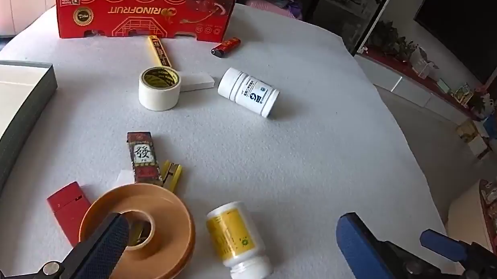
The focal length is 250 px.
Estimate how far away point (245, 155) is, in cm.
24.6
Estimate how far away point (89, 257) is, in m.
0.07
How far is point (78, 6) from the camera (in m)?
0.28
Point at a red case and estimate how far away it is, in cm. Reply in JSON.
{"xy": [69, 204], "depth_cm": 16.2}
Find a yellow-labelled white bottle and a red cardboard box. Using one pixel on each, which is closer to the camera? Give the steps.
Yellow-labelled white bottle: at (237, 239), depth: about 16.6 cm
Red cardboard box: at (93, 5), depth: about 29.0 cm
Depths: 16.6 < 29.0
Closer to the camera: yellow-labelled white bottle
